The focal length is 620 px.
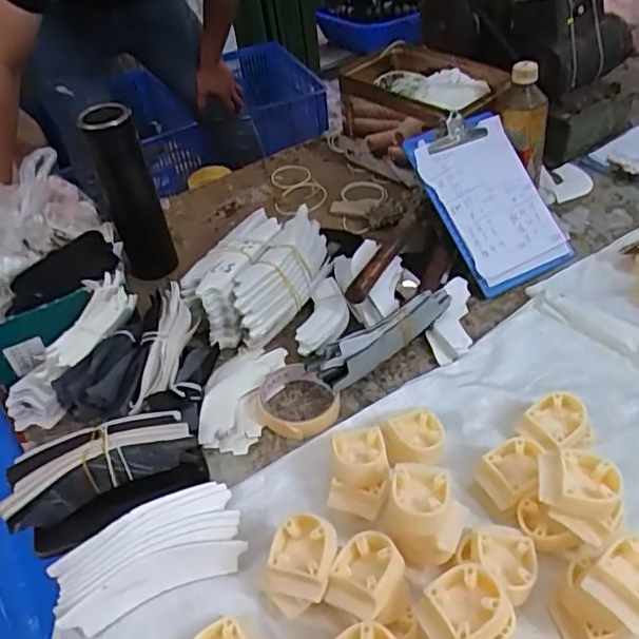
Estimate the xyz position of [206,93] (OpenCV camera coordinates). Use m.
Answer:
(-0.327, -0.653, 1.797)

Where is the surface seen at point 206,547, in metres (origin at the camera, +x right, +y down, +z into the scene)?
(-0.096, 0.194, 0.529)

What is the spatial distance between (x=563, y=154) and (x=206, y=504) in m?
0.762

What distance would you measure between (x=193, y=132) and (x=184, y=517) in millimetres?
1724

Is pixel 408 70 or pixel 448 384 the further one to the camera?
pixel 408 70

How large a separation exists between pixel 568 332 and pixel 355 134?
1.597 feet

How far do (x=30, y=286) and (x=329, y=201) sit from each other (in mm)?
473

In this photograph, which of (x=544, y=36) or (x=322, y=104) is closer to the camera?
(x=544, y=36)

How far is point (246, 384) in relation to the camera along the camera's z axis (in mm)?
680

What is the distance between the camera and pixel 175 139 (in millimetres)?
2097

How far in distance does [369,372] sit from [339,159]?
0.491m

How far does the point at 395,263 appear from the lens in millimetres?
777

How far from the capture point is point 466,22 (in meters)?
1.014

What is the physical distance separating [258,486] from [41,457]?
0.206m

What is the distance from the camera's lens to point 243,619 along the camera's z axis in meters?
0.513

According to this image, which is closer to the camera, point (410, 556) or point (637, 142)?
point (410, 556)

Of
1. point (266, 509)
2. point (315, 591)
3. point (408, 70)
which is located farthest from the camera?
point (408, 70)

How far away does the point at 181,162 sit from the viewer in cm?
220.1

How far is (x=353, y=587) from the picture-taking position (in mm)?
470

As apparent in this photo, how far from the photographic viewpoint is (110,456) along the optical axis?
1.868 ft

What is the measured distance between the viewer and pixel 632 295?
0.744 meters

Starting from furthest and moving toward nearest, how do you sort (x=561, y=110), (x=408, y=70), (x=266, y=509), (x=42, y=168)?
(x=408, y=70), (x=561, y=110), (x=42, y=168), (x=266, y=509)

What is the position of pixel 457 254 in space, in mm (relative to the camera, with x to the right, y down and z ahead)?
(179, -85, 812)
